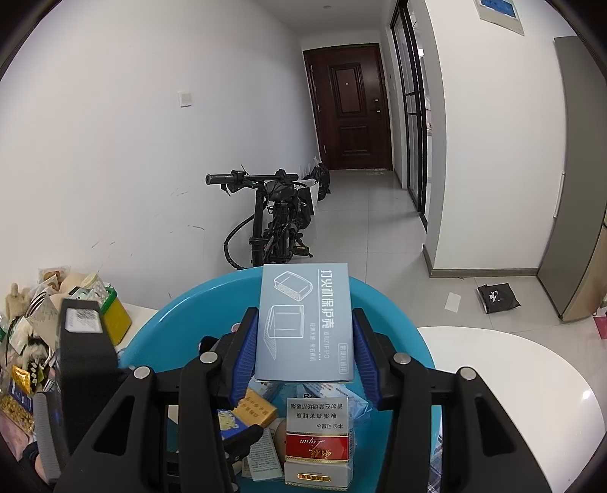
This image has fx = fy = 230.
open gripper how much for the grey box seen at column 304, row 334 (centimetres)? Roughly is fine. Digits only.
4
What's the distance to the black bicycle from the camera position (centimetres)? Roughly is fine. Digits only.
148
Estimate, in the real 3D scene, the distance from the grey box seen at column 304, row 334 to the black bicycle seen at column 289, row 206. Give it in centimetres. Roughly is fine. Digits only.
143
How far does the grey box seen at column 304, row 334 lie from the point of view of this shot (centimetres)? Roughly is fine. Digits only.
10
